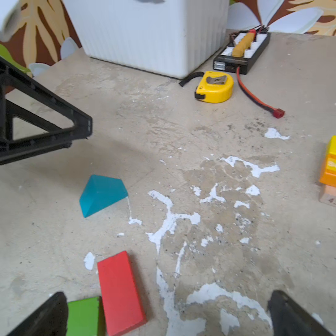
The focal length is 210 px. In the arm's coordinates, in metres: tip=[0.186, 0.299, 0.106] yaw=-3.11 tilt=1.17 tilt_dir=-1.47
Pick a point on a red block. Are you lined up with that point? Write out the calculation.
Red block: pixel (120, 294)
Spot straight below the gripper: (183, 333)
Error right in the picture: about -0.051 m
Error up in the picture: about 0.027 m
Picture right, in the arm's axes = (cos(yaw), sin(yaw)) = (cos(-3.11), sin(-3.11)) = (-1.000, -0.032)
Picture up, in the arm's axes = (-sin(yaw), cos(yaw)) = (0.032, -1.000)
Move = error right * picture right + error up * picture up = -0.051 * (-1.000, -0.032) + 0.027 * (0.032, -1.000) = (0.052, -0.025) m
Target = tip + move = (0.186, 0.299) + (0.052, -0.025) = (0.238, 0.274) m
Length of the move = sqrt(0.052^2 + (-0.025)^2) = 0.058 m
Lined up (within 0.02 m)? 0.058 >= 0.02, so no
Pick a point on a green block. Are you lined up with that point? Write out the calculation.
Green block: pixel (83, 321)
Spot straight below the gripper: (183, 333)
Error right in the picture: about -0.081 m
Error up in the picture: about 0.009 m
Picture right, in the arm's axes = (cos(yaw), sin(yaw)) = (cos(-3.11), sin(-3.11)) = (-1.000, -0.032)
Picture up, in the arm's axes = (-sin(yaw), cos(yaw)) = (0.032, -1.000)
Move = error right * picture right + error up * picture up = -0.081 * (-1.000, -0.032) + 0.009 * (0.032, -1.000) = (0.081, -0.006) m
Target = tip + move = (0.186, 0.299) + (0.081, -0.006) = (0.267, 0.293) m
Length of the move = sqrt(0.081^2 + (-0.006)^2) = 0.081 m
Lined up (within 0.02 m)? 0.081 >= 0.02, so no
